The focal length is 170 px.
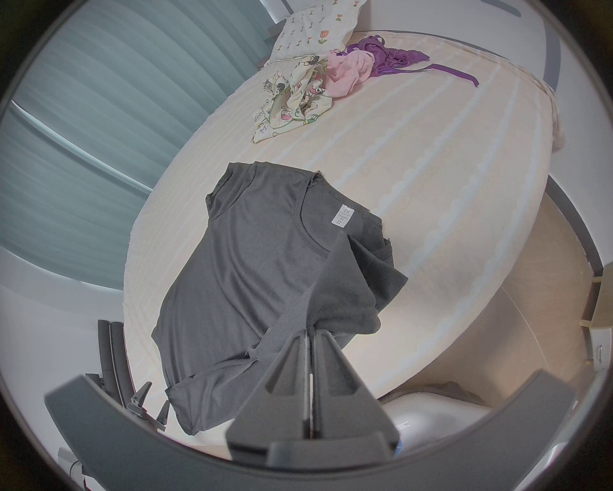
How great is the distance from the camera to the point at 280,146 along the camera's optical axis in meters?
0.335

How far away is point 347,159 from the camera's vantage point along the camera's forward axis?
0.249 metres

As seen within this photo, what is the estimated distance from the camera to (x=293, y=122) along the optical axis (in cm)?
33.1

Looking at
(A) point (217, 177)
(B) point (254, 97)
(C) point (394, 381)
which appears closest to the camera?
(C) point (394, 381)

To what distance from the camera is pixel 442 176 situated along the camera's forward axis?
0.584 feet

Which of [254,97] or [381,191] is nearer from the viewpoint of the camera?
[381,191]

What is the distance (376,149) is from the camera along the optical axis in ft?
0.764

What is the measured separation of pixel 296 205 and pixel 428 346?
0.260 meters

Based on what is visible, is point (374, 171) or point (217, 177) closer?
point (374, 171)

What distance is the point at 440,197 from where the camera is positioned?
0.174 metres

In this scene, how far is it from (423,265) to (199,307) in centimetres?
39.0

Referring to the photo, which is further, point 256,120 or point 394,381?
point 256,120

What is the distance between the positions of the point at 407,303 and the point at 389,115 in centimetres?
32.4

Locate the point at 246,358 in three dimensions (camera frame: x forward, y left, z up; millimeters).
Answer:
(214, 91, -172)

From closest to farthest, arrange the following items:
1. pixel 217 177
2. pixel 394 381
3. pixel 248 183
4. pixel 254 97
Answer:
pixel 394 381, pixel 248 183, pixel 217 177, pixel 254 97

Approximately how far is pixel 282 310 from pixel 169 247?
48.0cm

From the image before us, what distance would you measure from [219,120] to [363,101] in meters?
0.736

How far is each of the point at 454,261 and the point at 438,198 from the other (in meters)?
0.084

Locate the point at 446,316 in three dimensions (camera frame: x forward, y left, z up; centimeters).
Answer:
(13.8, -15.3, -7.7)

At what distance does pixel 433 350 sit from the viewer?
0.134 m

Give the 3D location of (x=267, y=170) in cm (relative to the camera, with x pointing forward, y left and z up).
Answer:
(29.9, 7.6, 14.5)

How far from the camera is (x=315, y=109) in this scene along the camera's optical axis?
1.008 ft

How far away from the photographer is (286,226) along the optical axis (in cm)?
25.8
